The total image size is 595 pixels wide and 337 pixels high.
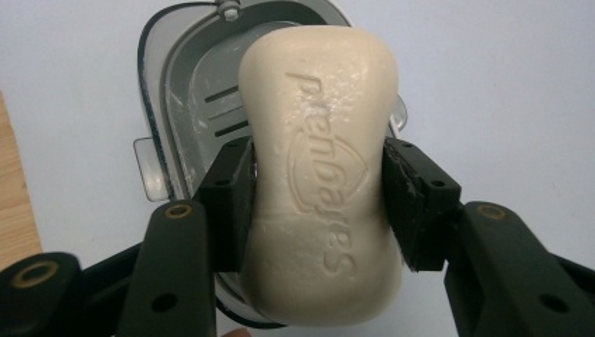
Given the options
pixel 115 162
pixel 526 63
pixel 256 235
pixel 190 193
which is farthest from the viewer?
pixel 526 63

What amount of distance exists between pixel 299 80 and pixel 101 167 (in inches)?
4.92

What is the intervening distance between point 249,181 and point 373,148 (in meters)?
0.037

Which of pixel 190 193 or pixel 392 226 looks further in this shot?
pixel 190 193

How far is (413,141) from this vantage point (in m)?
0.164

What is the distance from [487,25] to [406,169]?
149 millimetres

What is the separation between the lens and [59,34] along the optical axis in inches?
6.22

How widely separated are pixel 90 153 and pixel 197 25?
8.7 cm

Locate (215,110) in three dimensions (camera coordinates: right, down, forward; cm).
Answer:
(-3.5, -2.5, 13.2)

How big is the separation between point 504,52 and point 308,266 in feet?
0.578

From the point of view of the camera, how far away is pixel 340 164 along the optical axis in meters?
0.081

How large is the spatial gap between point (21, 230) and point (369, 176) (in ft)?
0.557

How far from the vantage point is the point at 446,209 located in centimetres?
7.2

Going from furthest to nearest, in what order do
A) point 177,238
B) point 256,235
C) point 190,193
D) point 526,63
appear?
point 526,63 > point 190,193 > point 256,235 > point 177,238

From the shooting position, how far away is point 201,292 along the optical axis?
0.166 feet

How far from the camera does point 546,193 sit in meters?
0.165

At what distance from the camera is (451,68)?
17.0 cm

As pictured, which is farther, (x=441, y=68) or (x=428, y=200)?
(x=441, y=68)

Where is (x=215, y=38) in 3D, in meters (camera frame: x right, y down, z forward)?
(-0.034, -0.054, 0.127)

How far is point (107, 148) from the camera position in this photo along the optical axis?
15.3 centimetres

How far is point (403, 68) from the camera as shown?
6.64 inches

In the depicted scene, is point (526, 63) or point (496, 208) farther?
point (526, 63)

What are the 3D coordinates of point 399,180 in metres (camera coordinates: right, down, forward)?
(0.028, 0.003, 0.082)
